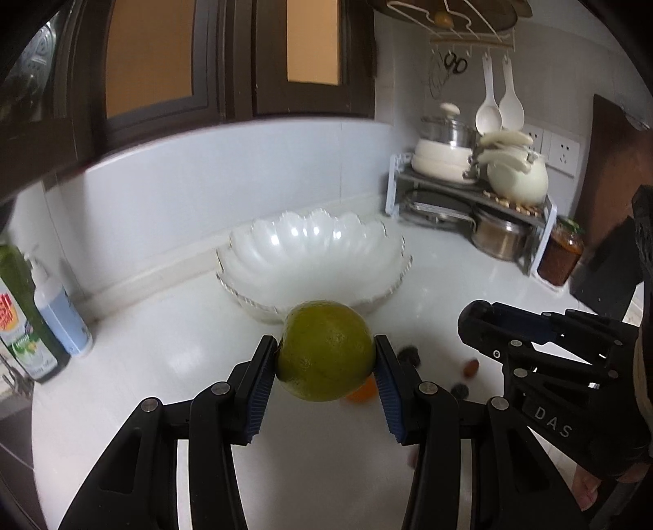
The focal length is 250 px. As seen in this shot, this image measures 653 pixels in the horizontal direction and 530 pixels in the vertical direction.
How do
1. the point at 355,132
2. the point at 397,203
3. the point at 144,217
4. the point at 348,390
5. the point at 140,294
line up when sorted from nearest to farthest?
1. the point at 348,390
2. the point at 144,217
3. the point at 140,294
4. the point at 355,132
5. the point at 397,203

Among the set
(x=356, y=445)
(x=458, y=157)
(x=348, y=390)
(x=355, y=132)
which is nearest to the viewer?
(x=348, y=390)

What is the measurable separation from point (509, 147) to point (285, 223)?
0.498 metres

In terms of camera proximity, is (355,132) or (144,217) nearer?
(144,217)

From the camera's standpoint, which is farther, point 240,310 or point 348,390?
point 240,310

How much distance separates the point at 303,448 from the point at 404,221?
1.866 ft

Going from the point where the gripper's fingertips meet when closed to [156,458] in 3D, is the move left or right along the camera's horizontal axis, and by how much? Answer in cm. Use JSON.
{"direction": "left", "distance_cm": 4.4}

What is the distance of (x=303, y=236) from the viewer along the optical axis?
1.529 feet

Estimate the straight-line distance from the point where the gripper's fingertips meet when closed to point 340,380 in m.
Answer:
0.039

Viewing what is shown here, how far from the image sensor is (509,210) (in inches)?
15.31

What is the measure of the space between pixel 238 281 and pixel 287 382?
28.1cm

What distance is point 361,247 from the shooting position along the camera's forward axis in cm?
43.9

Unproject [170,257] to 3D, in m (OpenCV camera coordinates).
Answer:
(-0.271, -0.034, 0.385)

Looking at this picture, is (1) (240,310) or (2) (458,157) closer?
(1) (240,310)

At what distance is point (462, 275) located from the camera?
0.421 metres

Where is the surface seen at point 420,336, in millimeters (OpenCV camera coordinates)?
(128, 79, 307)

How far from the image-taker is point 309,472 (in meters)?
0.174

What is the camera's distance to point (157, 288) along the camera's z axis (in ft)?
1.239

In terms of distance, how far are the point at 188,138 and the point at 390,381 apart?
0.419m

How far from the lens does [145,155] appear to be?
0.917 feet

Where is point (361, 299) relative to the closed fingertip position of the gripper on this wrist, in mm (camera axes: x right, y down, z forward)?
(54, -3, 226)

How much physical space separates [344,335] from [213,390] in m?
0.054

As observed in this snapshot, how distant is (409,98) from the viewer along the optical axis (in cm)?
54.3

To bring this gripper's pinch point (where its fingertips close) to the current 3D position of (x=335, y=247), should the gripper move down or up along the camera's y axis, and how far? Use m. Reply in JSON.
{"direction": "up", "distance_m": 0.089}

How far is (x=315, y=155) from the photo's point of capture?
0.479 m

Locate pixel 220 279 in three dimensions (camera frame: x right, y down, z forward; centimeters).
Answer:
(-12.8, 0.3, 29.2)

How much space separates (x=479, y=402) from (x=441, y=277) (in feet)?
0.807
